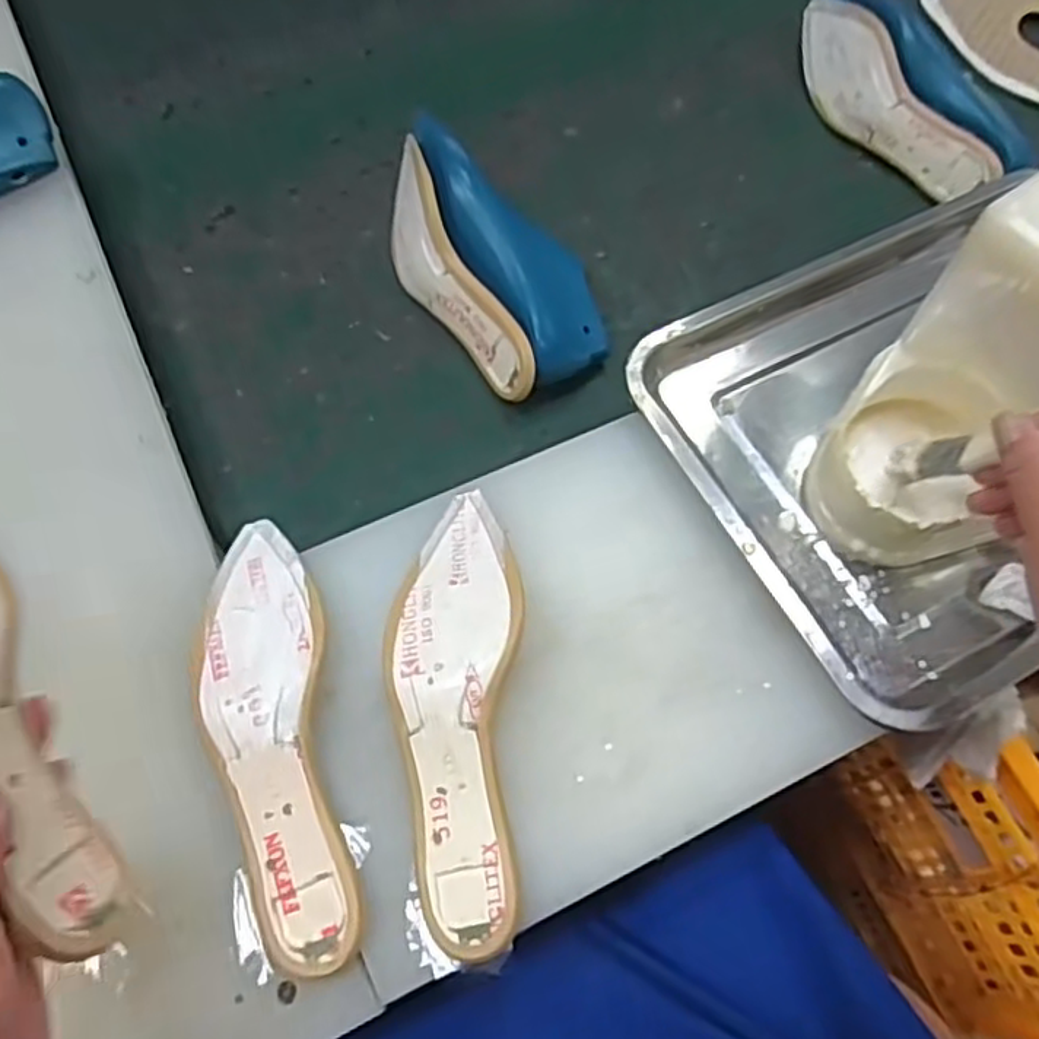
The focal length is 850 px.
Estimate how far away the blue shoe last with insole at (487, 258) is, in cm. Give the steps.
Opposite edges: (404, 139), (599, 364)
Physical size: about 22.2 cm
Apparent size = sqrt((599 - 404)^2 + (364 - 139)^2) = 298 px
Distance from the camera = focal length * physical size / apparent size = 850 * 22.2 / 298 = 63.3 cm
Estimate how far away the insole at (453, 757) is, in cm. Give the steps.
Opposite edges: (459, 492), (450, 959)
Physical size: about 24.9 cm
Apparent size = sqrt((459 - 450)^2 + (959 - 492)^2) = 467 px
Distance from the camera = focal length * physical size / apparent size = 850 * 24.9 / 467 = 45.3 cm
